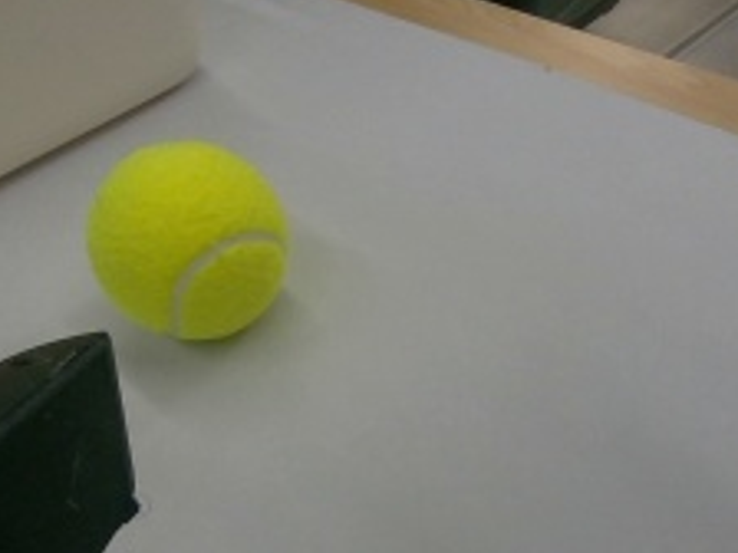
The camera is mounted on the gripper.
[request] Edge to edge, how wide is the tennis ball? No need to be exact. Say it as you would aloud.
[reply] six centimetres
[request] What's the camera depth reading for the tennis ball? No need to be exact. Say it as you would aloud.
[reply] twenty-two centimetres
